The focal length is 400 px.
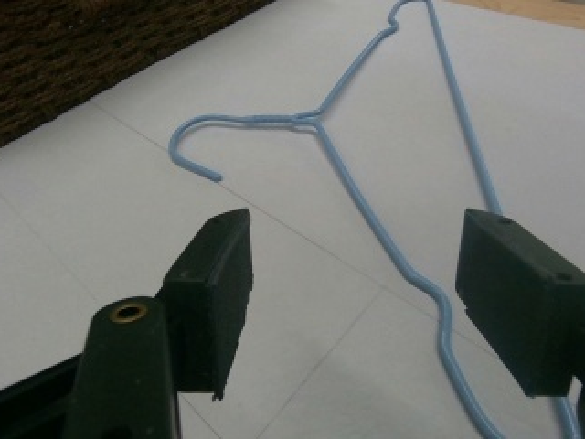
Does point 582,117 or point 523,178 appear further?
point 582,117

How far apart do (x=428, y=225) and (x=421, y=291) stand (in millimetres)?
40

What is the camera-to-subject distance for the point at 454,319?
0.547 feet

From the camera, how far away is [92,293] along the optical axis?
20.5 cm

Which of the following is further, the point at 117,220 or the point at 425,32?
the point at 425,32

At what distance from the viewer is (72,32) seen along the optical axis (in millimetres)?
303

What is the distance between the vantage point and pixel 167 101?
0.316 meters

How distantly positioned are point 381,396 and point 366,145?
152mm

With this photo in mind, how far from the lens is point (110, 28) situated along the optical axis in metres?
0.321

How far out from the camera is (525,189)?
20.8 cm

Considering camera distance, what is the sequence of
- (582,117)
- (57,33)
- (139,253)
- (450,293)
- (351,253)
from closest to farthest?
(450,293) → (351,253) → (139,253) → (582,117) → (57,33)

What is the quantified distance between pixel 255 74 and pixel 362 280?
213 millimetres

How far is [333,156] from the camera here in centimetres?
24.5

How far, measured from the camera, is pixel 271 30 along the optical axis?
14.79 inches

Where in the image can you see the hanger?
(298, 116)

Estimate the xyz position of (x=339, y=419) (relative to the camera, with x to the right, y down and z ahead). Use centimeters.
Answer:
(1.8, 7.6, 14.8)

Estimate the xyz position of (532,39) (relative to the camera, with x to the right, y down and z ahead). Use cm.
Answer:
(19.6, -14.7, 30.8)

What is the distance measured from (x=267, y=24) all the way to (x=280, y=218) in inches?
9.85
